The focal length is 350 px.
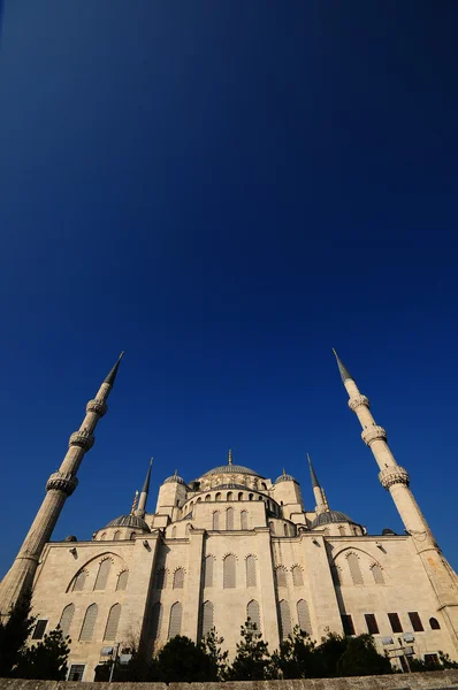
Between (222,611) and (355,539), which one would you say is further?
(355,539)

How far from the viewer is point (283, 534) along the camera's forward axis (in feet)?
89.5

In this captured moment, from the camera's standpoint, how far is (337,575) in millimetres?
23875

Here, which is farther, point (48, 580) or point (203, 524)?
point (203, 524)

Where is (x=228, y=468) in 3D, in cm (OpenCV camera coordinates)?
(-6, 1359, 3894)

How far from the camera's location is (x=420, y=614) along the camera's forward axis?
21906 mm

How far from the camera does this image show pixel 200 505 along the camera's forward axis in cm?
2930

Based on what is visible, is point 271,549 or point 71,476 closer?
point 271,549

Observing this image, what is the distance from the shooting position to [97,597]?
2239cm

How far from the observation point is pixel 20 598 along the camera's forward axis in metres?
21.4

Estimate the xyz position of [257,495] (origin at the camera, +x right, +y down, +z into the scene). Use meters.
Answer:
(2.45, 13.05, 30.81)

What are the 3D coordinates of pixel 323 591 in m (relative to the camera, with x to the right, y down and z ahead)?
(5.86, 15.23, 21.88)

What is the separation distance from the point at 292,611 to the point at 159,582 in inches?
339

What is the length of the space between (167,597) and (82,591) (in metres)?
5.54

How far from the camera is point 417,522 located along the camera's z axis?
25.7 meters

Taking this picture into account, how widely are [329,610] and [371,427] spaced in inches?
604

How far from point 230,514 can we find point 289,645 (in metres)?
11.5

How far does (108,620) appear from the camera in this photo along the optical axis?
836 inches

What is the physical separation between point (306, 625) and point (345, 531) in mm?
8697

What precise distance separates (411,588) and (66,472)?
26.5 metres

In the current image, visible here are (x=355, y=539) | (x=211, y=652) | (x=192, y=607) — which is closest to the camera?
(x=211, y=652)

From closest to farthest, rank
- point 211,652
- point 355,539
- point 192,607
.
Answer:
point 211,652 < point 192,607 < point 355,539

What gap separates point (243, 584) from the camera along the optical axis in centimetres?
2283
